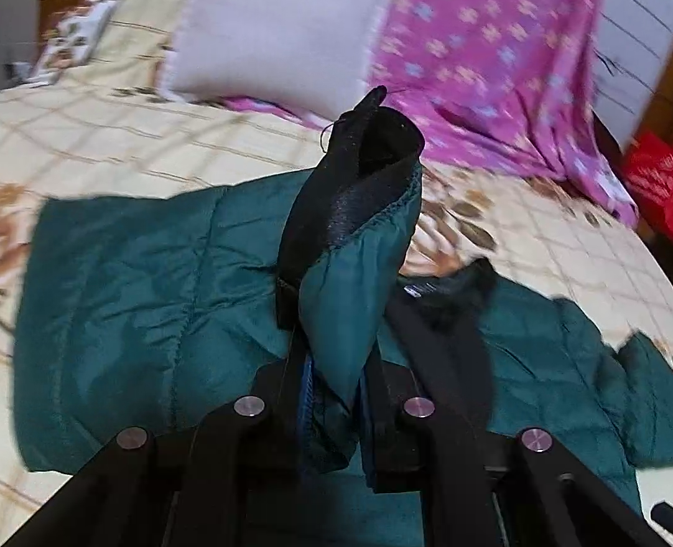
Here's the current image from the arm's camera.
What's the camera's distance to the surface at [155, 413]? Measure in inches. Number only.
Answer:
8.3
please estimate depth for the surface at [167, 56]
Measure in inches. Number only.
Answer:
22.7
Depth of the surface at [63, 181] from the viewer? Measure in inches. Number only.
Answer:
14.6
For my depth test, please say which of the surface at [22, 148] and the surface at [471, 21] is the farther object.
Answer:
surface at [471, 21]
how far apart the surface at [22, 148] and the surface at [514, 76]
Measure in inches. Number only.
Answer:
40.5
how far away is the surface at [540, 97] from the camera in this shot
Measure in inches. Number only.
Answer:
31.5
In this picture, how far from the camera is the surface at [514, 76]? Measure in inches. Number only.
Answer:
30.9
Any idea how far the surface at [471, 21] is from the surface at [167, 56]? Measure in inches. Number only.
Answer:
27.2
